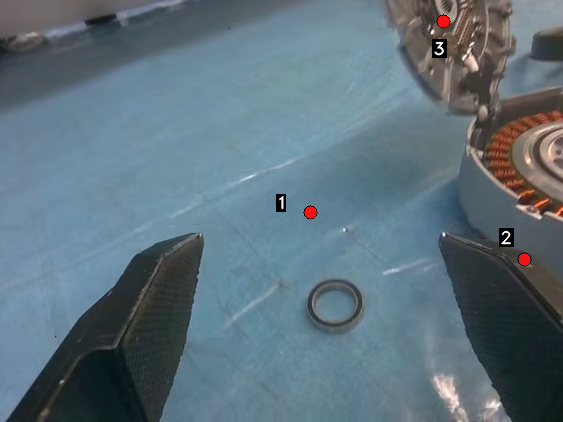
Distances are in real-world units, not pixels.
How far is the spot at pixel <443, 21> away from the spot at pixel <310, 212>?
9.8 cm

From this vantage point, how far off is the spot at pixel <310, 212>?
16.4 cm

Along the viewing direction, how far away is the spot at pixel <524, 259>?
7.3 cm

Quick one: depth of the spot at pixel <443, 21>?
13.7 cm

